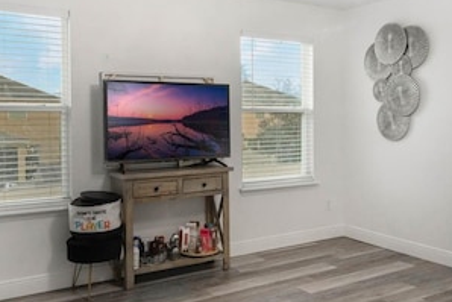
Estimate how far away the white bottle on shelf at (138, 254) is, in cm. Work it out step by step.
Edge pixels: (137, 236), (137, 269)
Real size ≈ 27.2 cm
Size in the image = 269 - 236 = 33 px
Focal length ≈ 520 px
Distance = focal length * real size / size in the image = 520 * 27.2 / 33 = 428.6 cm
